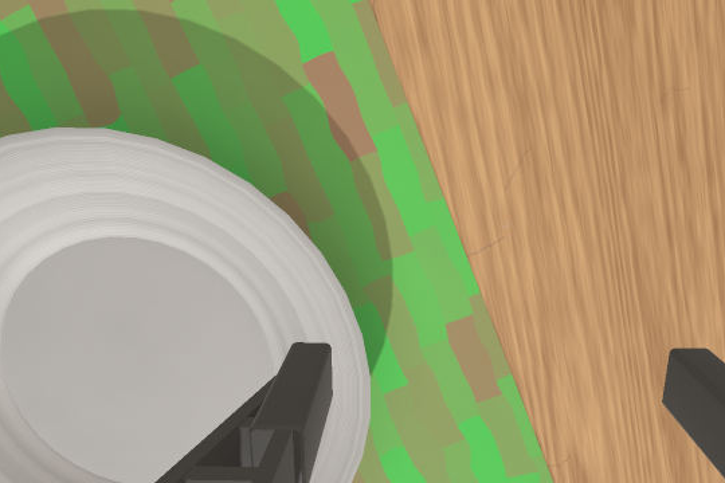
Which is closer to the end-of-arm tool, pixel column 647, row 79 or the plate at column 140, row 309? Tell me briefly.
Pixel column 647, row 79 is nearest.

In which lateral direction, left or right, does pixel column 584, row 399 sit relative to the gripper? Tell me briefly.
Right, I think.

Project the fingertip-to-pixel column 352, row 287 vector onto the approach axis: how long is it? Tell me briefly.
Pixel column 352, row 287 is 0.115 m ahead.

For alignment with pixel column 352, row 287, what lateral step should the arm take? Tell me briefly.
0.045 m left, roughly.

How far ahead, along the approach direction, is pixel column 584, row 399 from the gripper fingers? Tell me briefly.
Pixel column 584, row 399 is 0.113 m ahead.

